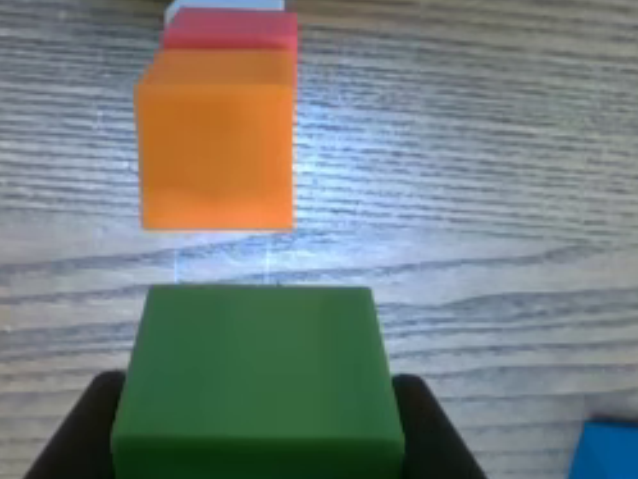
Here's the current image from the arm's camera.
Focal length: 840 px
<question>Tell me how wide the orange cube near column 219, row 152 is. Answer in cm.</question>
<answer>2.5 centimeters</answer>
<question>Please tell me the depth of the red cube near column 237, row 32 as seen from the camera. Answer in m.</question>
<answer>0.165 meters</answer>
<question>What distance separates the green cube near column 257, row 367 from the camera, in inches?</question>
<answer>3.3 inches</answer>
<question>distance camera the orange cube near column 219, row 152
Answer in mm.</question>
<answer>142 millimeters</answer>
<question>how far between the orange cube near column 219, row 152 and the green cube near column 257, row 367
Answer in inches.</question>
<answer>2.4 inches</answer>
